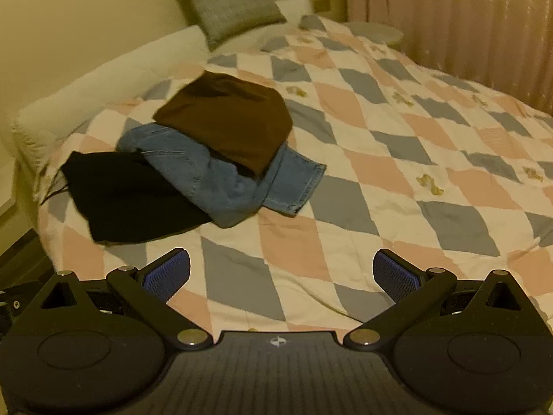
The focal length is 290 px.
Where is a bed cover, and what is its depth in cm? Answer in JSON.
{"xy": [445, 172], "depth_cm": 63.5}
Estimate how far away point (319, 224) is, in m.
0.579
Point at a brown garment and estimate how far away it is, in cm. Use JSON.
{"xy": [242, 119], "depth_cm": 61.3}
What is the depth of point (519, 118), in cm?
75.8
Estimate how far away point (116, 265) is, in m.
0.517
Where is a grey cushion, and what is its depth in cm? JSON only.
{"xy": [228, 0], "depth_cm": 98.7}
